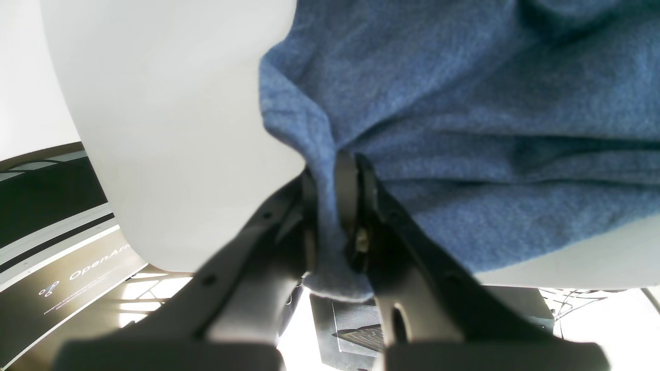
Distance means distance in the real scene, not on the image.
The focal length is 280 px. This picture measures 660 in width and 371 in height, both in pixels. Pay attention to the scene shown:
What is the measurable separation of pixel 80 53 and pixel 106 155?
3.61 inches

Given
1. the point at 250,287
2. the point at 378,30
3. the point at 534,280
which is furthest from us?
the point at 534,280

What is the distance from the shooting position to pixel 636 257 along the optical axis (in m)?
0.163

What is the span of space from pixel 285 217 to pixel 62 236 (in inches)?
39.45

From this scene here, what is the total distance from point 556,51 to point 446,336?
133 millimetres

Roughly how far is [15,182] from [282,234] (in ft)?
3.583

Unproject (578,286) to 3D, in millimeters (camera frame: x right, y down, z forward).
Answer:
(158, 64, 179)

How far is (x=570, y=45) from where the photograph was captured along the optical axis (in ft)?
0.389

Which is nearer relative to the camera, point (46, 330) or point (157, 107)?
point (157, 107)

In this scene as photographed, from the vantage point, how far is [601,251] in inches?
6.62

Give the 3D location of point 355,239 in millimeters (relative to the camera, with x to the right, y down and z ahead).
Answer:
(7, 18, 101)

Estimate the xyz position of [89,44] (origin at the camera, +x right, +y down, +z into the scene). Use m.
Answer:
(-0.208, -0.122, 0.233)

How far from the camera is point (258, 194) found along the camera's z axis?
229 millimetres

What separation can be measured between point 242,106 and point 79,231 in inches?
36.31

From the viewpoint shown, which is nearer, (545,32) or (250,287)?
(250,287)

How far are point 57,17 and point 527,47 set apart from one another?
35.4 centimetres

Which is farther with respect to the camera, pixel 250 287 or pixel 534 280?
pixel 534 280

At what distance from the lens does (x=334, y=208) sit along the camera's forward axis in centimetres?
9.9

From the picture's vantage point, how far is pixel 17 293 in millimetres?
636

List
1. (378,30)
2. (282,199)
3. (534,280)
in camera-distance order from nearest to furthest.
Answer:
(282,199), (378,30), (534,280)

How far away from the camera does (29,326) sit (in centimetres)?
69.9

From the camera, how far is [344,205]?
10.0cm

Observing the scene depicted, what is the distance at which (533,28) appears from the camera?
12.0 centimetres
